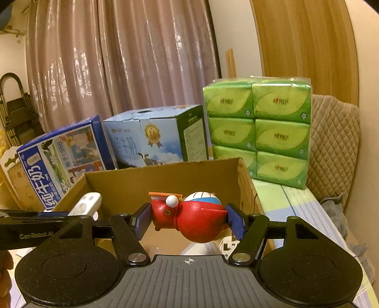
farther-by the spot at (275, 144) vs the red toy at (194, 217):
0.251 m
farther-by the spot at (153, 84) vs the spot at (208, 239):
1.118 m
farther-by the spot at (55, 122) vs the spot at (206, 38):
0.281 m
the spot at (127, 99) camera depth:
1.259 m
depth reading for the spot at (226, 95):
0.387 m
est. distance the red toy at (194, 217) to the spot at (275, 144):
0.326 m
